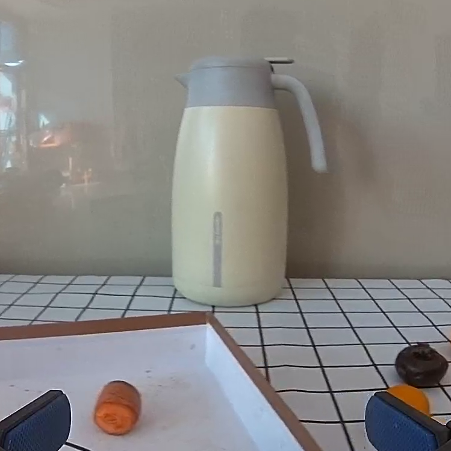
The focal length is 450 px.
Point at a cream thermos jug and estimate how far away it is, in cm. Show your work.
Location: (231, 159)
Edge pixels: (245, 305), (252, 58)
Span in the image = √((252 - 245)² + (305 - 58)²) = 247 px
Real span ≈ 26.8 cm
Distance = focal length × real span / span in the image = 450 × 26.8 / 247 = 48.8 cm
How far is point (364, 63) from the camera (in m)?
0.542
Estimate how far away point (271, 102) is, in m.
0.460
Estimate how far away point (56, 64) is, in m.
0.552
